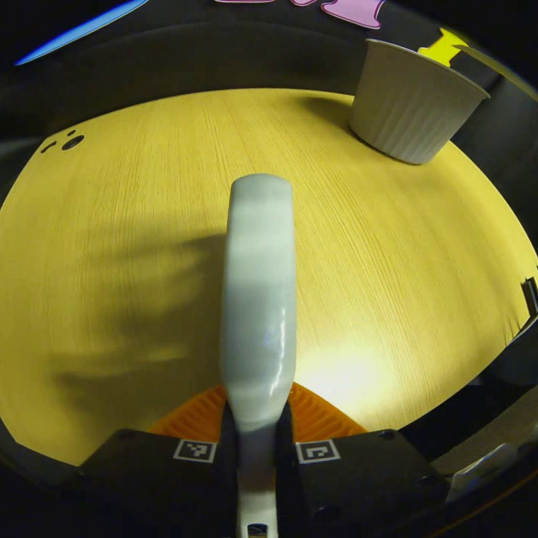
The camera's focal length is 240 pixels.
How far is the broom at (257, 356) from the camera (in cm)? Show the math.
Real size ≈ 3.1 cm
Edge pixels: (220, 356), (295, 356)
Apparent size = 295 − 220 = 75 px
Depth = focal length × real size ÷ apparent size = 240 × 3.1 ÷ 75 = 9.9 cm
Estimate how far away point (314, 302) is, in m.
0.17
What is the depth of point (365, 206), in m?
0.21
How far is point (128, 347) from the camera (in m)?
0.15
